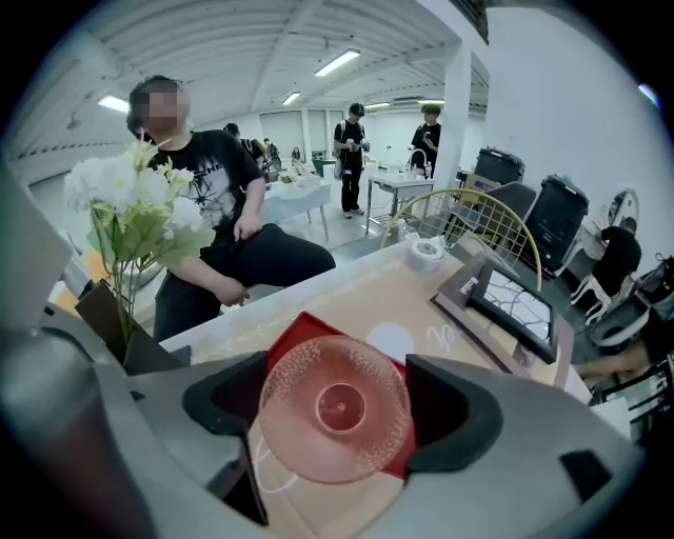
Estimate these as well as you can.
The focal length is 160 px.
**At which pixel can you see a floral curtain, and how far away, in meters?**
not in frame

**At which pixel can you see a red tray, and how far away, in meters?**
(300, 333), 0.194 meters

